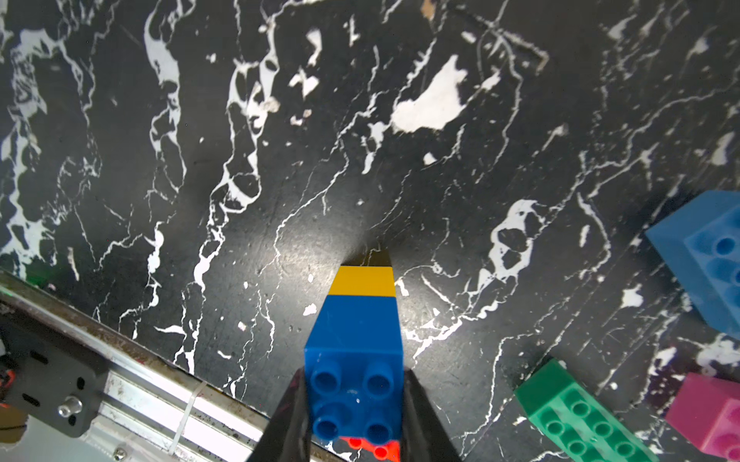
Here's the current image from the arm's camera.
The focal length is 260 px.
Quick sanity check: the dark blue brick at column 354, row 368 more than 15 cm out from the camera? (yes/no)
No.

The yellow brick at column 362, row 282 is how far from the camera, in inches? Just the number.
5.0

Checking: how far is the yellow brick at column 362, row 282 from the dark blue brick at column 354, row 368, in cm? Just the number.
5.0

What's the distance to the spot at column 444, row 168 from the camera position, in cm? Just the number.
13.8

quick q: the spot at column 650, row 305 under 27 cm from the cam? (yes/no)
Yes.

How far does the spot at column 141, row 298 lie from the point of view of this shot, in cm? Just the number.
17.7

